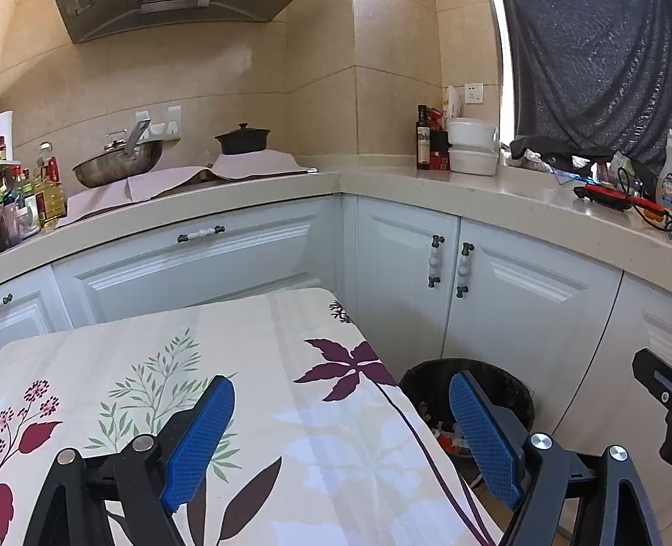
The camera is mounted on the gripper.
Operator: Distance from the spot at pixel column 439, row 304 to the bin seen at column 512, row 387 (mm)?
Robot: 256 millimeters
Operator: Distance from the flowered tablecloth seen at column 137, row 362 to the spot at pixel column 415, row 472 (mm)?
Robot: 374 millimeters
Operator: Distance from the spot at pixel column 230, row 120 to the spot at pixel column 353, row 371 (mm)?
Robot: 1190 millimeters
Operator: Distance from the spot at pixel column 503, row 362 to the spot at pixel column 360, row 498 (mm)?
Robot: 497 millimeters
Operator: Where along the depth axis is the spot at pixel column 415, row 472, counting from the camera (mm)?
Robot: 208 millimeters
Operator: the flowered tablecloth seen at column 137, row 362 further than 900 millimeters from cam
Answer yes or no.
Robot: no
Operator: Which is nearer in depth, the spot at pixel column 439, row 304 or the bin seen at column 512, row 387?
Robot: the bin seen at column 512, row 387
